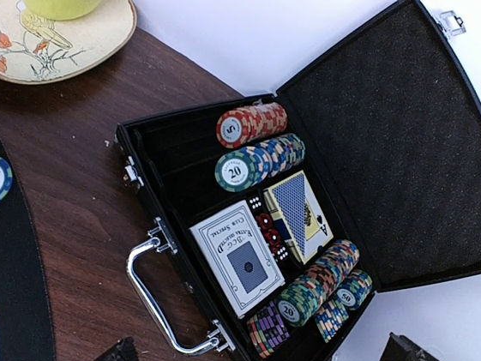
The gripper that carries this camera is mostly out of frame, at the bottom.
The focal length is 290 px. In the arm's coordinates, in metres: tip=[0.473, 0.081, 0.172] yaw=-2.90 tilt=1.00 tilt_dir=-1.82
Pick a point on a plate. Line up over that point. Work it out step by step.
Plate: pixel (40, 43)
Where the gripper would land: (148, 335)
Gap right in the image ≈ -0.169 m
Gap up in the image ≈ 0.242 m
Image right, in the arm's axes = (cos(yaw), sin(yaw)) = (cos(-2.90), sin(-2.90)) = (-0.971, -0.239)
Image up, in the arm's axes = (-sin(yaw), cos(yaw)) = (0.239, -0.971)
Move = gap right × image right + gap up × image up = -0.169 × (-0.971, -0.239) + 0.242 × (0.239, -0.971) = (0.222, -0.195) m
New position = tip + move = (0.473, 0.081) + (0.222, -0.195) = (0.695, -0.114) m
Distance to move = √(0.222² + (-0.195)²) = 0.295 m
Lined up to begin with (within 0.02 m)? 0.295 ≥ 0.02, so no
